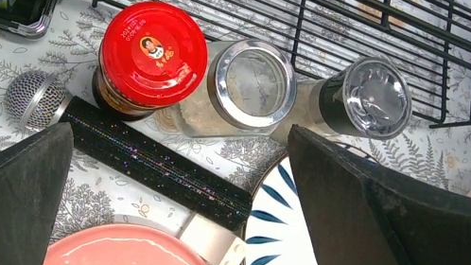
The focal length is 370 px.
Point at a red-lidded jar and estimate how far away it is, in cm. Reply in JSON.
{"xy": [154, 48], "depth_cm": 22.5}
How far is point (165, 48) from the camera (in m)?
0.227
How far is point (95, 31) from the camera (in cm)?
35.4
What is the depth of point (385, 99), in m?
0.272
